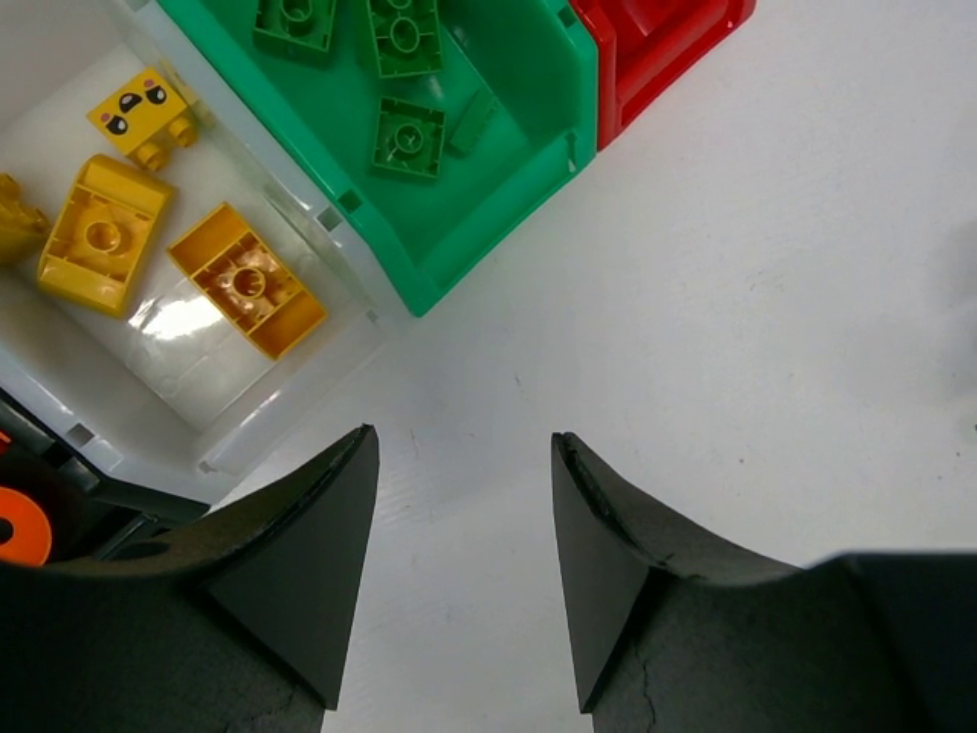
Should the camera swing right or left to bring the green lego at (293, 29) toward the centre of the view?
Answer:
left
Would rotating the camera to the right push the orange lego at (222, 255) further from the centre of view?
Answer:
yes
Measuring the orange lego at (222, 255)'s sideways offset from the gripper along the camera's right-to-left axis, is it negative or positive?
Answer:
positive
